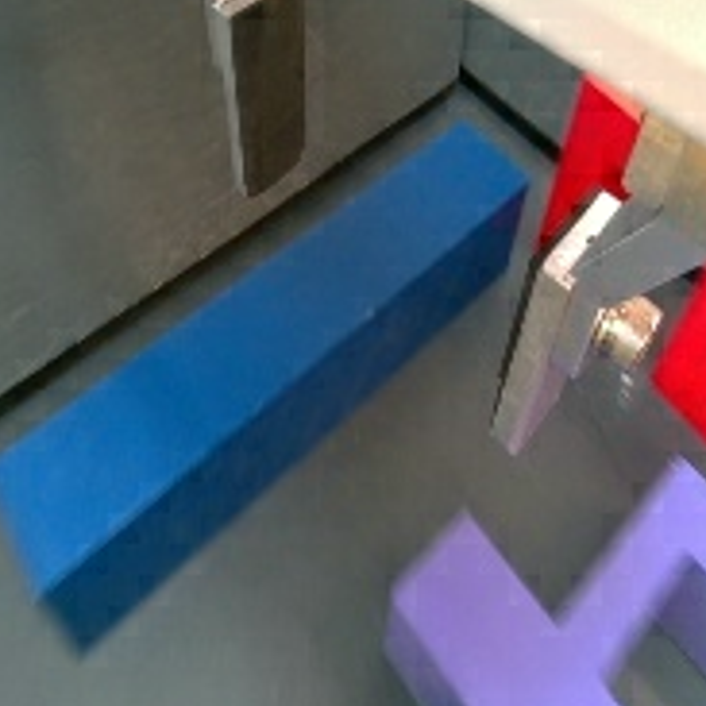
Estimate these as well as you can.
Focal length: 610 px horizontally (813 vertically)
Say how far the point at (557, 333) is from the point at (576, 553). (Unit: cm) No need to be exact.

10 cm.

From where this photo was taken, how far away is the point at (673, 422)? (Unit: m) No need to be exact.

0.23 m.

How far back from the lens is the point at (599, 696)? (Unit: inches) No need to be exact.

6 in.

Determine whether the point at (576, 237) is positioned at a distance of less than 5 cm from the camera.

No.

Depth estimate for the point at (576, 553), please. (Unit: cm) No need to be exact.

20 cm.

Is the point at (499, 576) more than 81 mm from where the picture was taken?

Yes.

